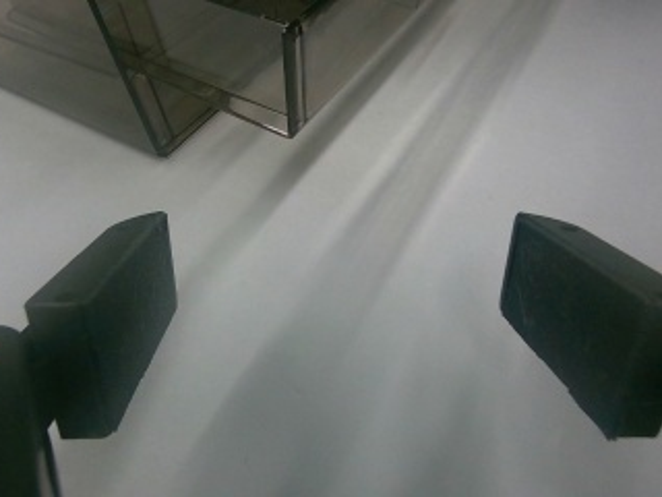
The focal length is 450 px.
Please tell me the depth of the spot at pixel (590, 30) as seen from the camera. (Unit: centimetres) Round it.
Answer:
The depth is 21 cm.
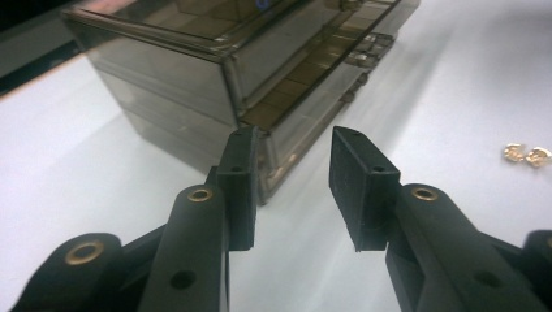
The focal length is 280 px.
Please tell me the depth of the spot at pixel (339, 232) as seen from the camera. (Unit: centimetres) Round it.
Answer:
The depth is 17 cm.
